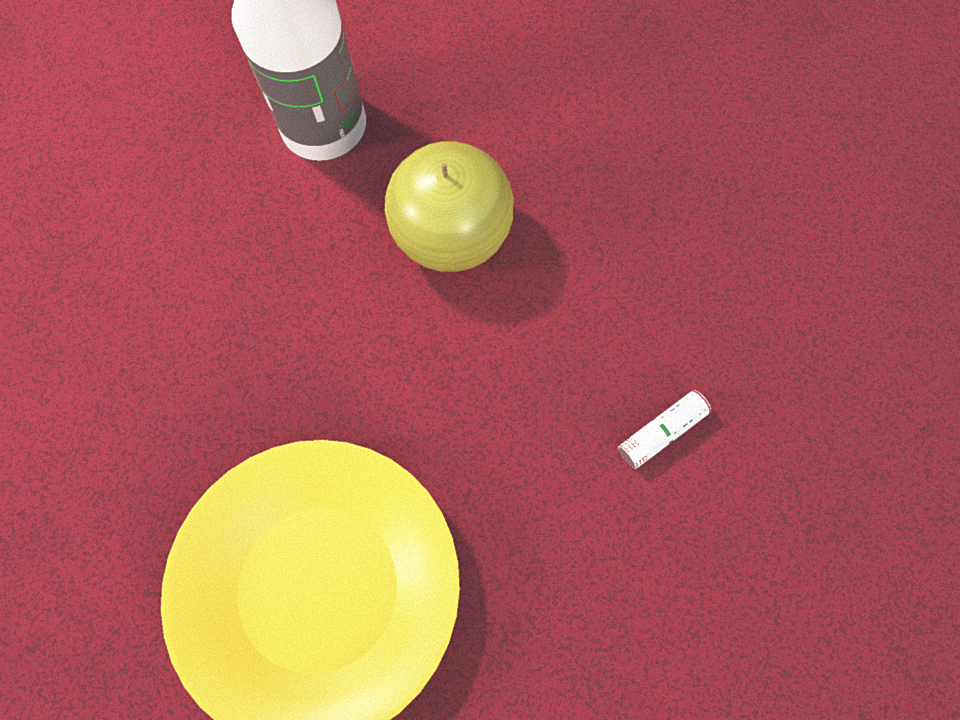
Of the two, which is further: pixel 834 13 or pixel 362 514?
pixel 834 13

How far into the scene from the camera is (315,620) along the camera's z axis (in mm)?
412

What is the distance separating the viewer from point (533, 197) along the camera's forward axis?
0.488 metres

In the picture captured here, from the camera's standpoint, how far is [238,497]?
422 millimetres

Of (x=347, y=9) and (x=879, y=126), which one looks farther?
(x=347, y=9)

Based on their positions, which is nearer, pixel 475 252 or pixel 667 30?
pixel 475 252

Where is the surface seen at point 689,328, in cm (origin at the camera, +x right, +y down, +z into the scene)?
(11.4, -1.7, 45.9)

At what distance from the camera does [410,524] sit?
41.7 centimetres

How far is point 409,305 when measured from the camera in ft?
1.538

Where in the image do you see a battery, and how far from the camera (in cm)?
[664, 429], 42.7 cm

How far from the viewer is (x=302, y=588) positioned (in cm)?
41.7

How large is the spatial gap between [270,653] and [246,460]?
0.094 m

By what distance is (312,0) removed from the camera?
40.3cm

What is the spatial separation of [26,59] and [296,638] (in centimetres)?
39.6

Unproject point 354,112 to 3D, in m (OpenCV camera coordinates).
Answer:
(-0.071, -0.141, 0.481)

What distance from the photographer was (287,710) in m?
0.391

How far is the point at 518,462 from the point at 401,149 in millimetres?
200

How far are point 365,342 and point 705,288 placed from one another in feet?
0.621
